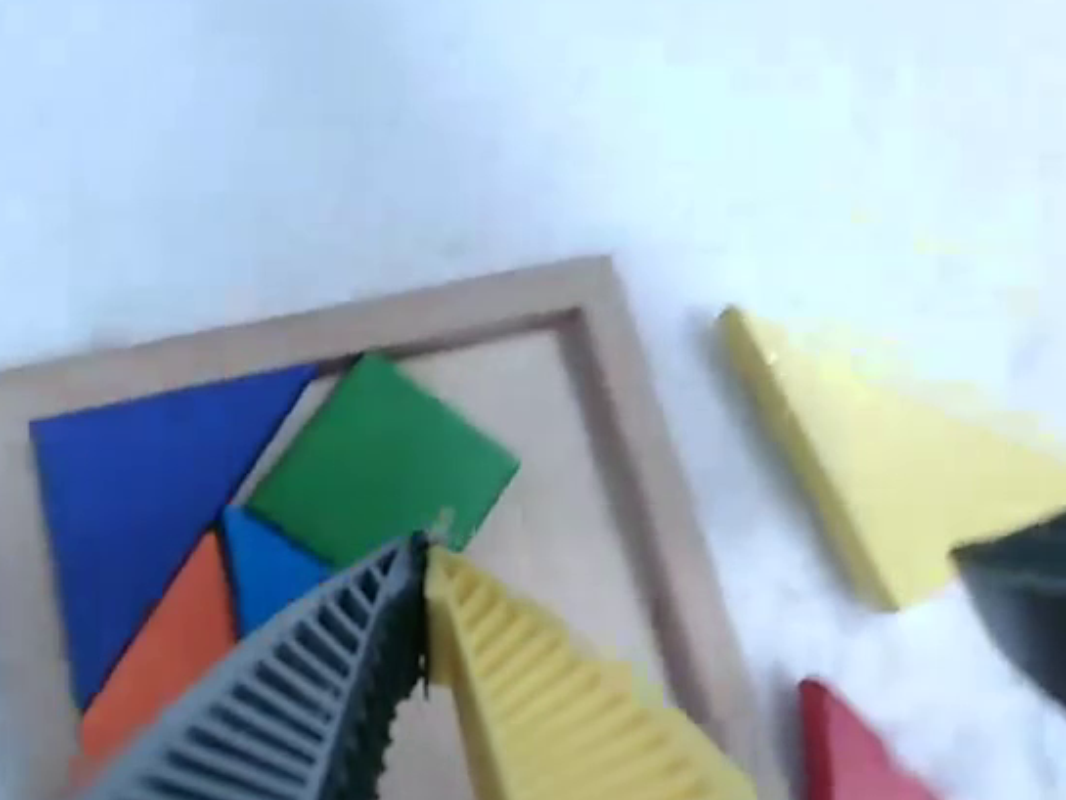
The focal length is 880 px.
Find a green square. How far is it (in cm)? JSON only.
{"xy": [382, 458], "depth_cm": 15.9}
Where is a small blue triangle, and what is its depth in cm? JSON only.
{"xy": [270, 558], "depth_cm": 15.1}
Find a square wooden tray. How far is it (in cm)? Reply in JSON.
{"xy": [642, 472], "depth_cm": 17.0}
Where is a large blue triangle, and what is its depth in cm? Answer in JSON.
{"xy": [145, 480], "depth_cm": 15.0}
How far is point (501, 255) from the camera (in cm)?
18.4
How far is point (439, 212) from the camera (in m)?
0.184
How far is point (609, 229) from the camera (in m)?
0.191
